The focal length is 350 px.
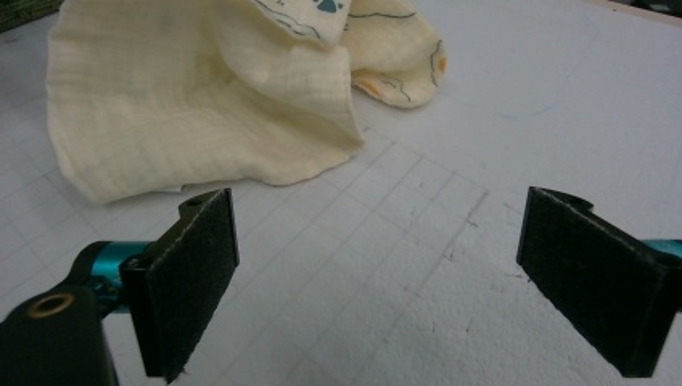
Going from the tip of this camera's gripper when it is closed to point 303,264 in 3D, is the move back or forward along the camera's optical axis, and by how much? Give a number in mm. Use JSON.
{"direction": "forward", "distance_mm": 46}

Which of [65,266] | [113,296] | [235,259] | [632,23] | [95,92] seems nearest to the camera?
[113,296]

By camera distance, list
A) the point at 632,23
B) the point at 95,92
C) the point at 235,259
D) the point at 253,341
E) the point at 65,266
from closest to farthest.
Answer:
the point at 235,259
the point at 253,341
the point at 65,266
the point at 95,92
the point at 632,23

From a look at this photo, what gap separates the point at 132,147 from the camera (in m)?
0.18

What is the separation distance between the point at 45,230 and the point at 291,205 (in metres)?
0.12

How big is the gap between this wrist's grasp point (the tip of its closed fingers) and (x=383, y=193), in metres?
0.07

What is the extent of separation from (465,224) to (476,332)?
2.02 inches

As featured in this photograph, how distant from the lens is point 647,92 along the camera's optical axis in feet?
0.77

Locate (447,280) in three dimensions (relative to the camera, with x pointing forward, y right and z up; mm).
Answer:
(152, 47, -38)

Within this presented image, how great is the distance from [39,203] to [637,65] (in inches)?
15.51

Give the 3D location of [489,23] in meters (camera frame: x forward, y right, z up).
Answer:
(0.293, 0.127, 0.144)

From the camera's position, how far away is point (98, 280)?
68 millimetres

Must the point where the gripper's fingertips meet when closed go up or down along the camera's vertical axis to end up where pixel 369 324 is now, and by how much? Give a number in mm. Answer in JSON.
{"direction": "down", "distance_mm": 45}

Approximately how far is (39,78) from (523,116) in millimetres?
340

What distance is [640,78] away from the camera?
243 millimetres

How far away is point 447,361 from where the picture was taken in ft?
0.43

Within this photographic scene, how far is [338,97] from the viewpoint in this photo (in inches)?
6.69

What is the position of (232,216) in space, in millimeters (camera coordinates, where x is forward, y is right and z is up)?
(102, -32, -7)

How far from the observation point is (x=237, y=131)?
20.6 centimetres

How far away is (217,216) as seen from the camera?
9.2 centimetres

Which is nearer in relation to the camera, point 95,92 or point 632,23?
point 95,92

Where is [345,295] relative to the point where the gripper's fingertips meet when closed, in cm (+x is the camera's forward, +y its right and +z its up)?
(3.6, -0.7, -3.5)

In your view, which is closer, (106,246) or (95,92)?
(106,246)

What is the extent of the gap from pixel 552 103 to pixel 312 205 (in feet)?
0.56

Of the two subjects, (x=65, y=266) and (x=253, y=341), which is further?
(x=65, y=266)

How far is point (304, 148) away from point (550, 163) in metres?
0.14

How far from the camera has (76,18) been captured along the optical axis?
169mm
